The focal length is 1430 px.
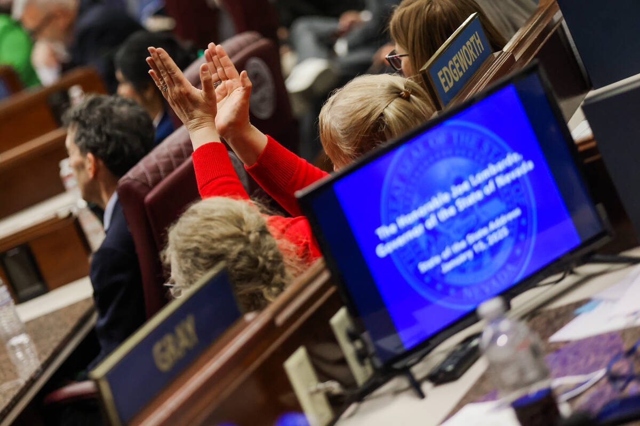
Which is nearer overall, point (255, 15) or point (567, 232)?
point (567, 232)

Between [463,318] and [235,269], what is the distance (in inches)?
15.1

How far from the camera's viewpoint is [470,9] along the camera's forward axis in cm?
402

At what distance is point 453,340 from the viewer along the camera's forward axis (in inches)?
95.9

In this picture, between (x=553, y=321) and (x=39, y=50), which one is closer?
(x=553, y=321)

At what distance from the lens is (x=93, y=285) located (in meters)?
4.28

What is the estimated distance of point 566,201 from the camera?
249 cm

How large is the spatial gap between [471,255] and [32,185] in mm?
5172

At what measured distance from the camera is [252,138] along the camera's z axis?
129 inches

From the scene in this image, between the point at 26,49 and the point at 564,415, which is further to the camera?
the point at 26,49

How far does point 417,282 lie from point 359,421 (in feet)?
0.75

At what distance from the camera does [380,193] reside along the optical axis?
6.99 ft

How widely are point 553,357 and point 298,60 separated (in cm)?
825

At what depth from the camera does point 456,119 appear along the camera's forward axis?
2.29 meters

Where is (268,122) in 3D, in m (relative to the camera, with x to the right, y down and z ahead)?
(-0.21, -0.37, 5.84)

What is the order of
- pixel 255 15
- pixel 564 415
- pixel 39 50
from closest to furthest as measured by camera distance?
1. pixel 564 415
2. pixel 255 15
3. pixel 39 50

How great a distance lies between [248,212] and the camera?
2447 mm

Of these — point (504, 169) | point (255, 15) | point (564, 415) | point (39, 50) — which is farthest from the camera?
point (39, 50)

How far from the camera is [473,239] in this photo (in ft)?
7.40

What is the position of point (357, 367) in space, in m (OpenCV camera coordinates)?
(0.06, 0.23, 2.15)

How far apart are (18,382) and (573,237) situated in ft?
6.47

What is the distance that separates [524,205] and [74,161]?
2.88m

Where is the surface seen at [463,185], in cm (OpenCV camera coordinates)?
(23, -4, 226)
